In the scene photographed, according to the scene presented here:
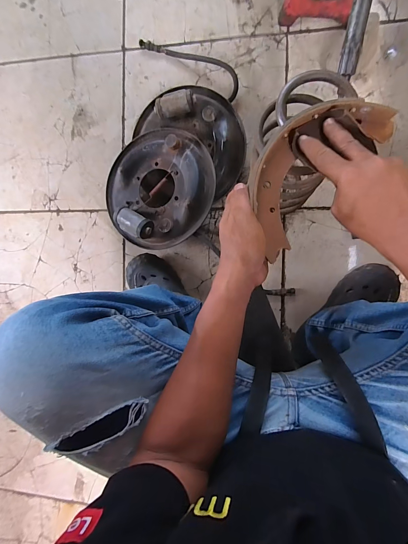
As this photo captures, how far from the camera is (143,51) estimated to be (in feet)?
2.249

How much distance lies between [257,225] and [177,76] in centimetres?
59.3

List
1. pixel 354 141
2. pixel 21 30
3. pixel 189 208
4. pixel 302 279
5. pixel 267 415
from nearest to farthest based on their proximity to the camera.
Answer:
1. pixel 354 141
2. pixel 267 415
3. pixel 189 208
4. pixel 302 279
5. pixel 21 30

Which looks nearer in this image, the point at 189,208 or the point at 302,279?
the point at 189,208

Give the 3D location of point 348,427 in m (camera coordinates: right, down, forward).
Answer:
(0.172, 0.185, 0.324)

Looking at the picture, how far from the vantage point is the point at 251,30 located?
2.113ft

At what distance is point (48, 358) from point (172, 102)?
0.566m

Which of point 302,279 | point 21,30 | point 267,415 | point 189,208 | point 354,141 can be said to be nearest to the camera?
point 354,141

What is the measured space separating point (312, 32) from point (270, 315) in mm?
651

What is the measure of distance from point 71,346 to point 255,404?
0.774 ft

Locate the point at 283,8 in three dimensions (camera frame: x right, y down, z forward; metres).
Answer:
(0.181, -0.602, 0.620)

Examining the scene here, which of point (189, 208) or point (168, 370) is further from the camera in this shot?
point (189, 208)

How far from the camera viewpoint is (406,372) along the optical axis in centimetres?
31.1

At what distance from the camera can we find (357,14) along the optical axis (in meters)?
0.388

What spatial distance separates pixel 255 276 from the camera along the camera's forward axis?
309mm

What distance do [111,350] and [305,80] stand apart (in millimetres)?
414

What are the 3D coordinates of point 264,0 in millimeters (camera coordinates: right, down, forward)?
(141, -632, 634)

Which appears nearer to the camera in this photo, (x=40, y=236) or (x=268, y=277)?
(x=268, y=277)

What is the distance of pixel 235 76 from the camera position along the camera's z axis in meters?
0.638

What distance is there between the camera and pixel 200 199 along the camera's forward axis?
588 millimetres

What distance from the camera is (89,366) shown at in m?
0.267

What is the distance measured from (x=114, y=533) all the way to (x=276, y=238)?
0.304 metres

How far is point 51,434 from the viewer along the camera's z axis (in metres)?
0.260
